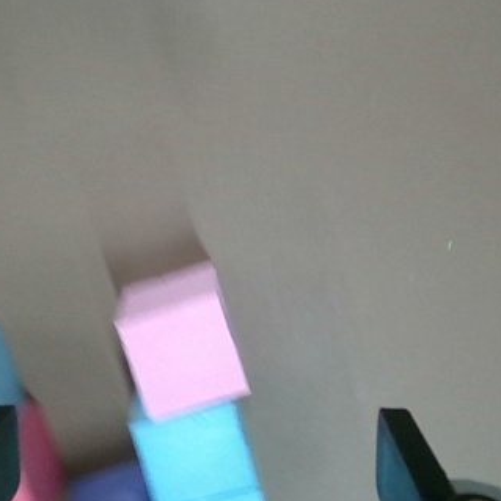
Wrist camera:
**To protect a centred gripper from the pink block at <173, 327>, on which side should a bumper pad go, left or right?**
Left.

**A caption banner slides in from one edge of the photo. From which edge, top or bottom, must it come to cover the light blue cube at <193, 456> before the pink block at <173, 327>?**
Bottom.

